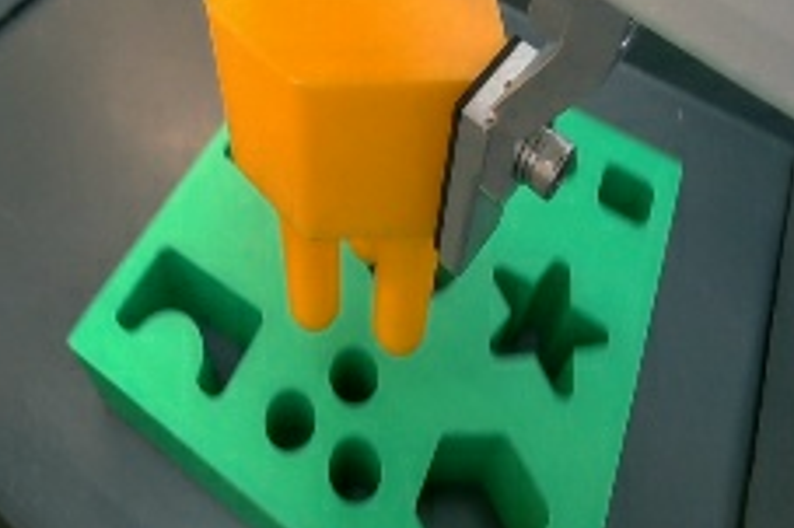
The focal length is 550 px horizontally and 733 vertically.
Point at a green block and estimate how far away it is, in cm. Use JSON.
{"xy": [515, 400], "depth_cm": 23.7}
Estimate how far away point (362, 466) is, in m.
0.246
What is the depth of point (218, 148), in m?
0.300
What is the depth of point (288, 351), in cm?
24.7
